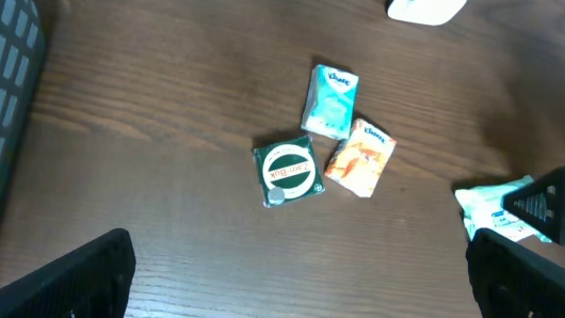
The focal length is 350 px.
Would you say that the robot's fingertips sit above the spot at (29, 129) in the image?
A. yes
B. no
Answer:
B.
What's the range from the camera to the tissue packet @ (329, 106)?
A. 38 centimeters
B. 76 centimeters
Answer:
A.
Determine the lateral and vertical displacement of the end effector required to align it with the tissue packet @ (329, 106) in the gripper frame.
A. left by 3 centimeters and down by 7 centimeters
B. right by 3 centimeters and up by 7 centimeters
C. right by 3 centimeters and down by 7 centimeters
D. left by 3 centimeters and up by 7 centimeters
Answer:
C.
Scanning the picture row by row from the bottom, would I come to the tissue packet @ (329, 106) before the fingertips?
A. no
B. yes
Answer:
A.
